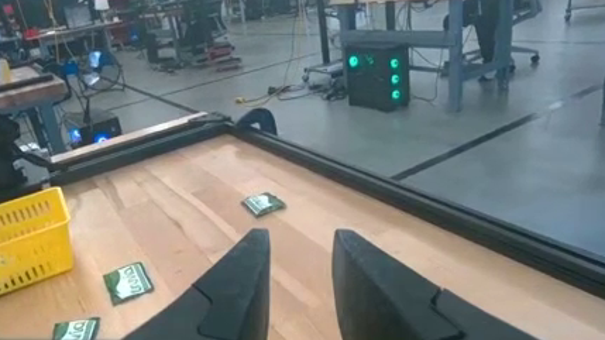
the spot at pixel x=547, y=85 camera distance ... 347.6 cm
the spot at pixel x=364, y=249 camera distance ... 9.2 cm
the spot at pixel x=382, y=223 camera distance ... 47.0 cm
the spot at pixel x=593, y=196 camera distance ... 201.3 cm
the spot at pixel x=167, y=271 camera distance ... 42.8 cm
